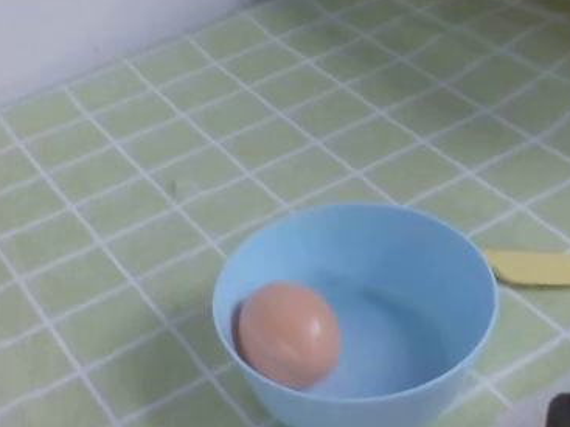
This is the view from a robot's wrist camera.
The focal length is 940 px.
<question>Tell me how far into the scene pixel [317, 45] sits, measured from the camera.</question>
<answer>27.2 in</answer>
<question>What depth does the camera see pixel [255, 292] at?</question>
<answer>16.9 in</answer>
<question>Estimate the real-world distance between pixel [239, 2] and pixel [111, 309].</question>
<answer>13.2 in</answer>
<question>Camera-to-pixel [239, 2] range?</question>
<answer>29.3 in</answer>
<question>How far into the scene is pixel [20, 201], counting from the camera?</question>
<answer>22.7 in</answer>
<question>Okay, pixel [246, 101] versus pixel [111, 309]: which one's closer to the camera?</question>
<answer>Pixel [111, 309]</answer>
